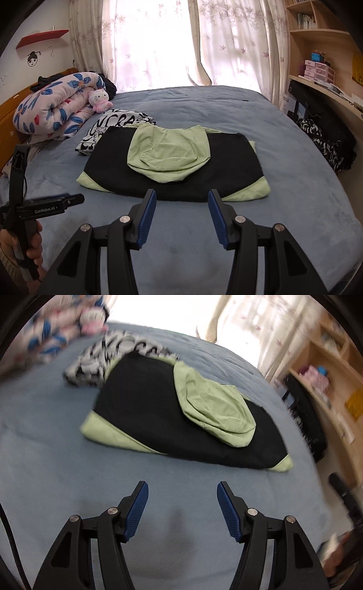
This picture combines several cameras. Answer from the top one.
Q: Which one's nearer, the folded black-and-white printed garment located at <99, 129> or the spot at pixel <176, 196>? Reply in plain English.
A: The spot at pixel <176, 196> sits closer.
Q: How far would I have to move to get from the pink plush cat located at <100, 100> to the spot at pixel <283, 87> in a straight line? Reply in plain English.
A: About 1.621 m apart.
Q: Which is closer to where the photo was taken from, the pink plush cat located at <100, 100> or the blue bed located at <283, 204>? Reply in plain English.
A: The closer one is the blue bed.
